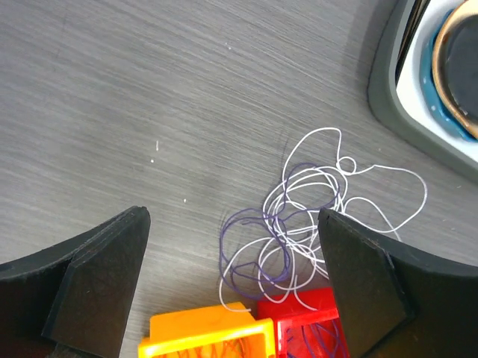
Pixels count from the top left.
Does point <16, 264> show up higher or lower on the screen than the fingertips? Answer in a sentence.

In the frame, point <16, 264> appears lower than the fingertips.

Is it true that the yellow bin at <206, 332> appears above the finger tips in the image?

No.

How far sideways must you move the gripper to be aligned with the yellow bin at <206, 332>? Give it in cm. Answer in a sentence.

Compared with the fingertips, the yellow bin at <206, 332> sits off to the side by 2.6 centimeters to the left.

